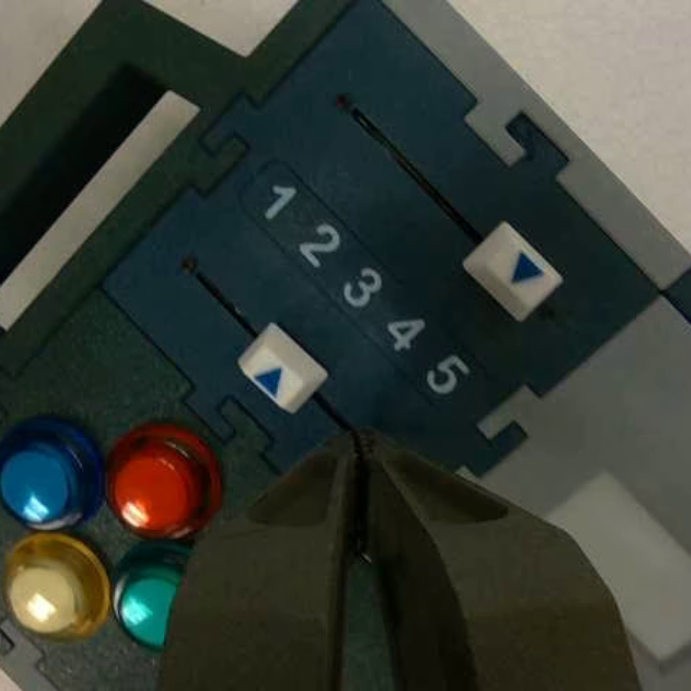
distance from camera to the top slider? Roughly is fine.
~5 inches
